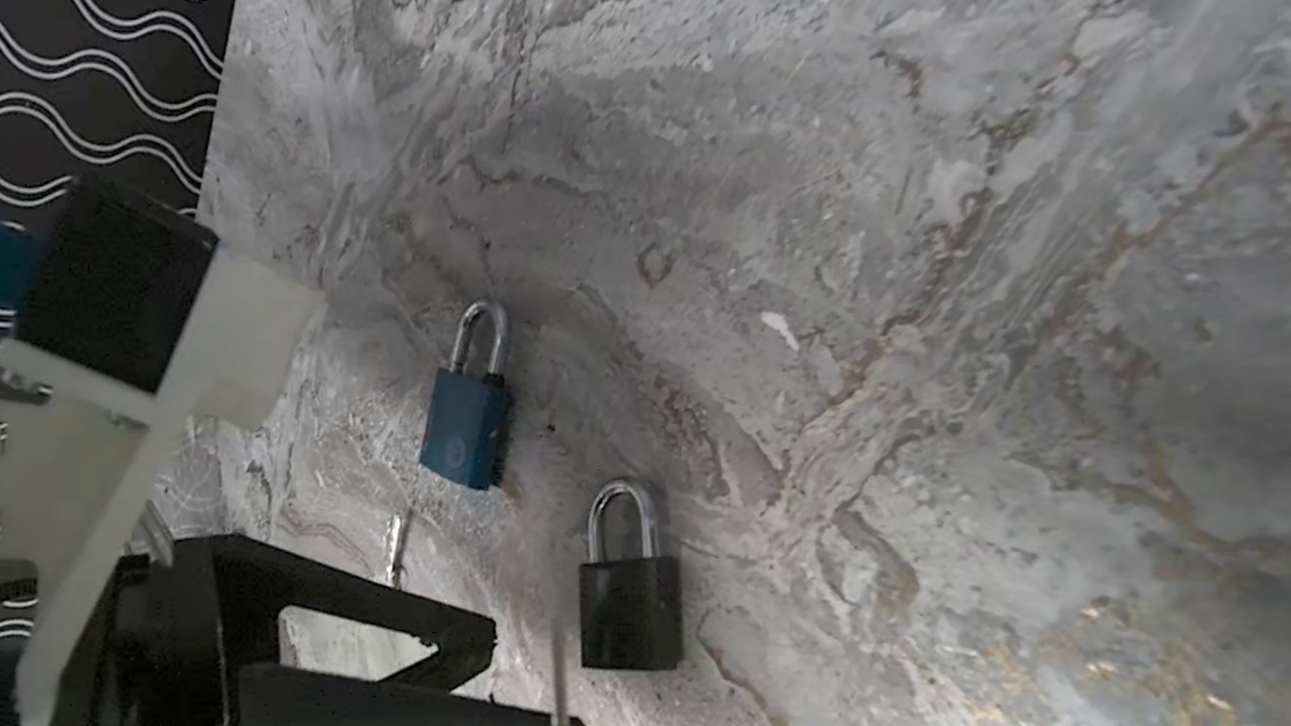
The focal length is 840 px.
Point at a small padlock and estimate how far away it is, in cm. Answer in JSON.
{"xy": [635, 586], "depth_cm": 22.7}
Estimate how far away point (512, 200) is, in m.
0.306
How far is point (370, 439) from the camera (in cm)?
37.2
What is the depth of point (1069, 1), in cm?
16.6
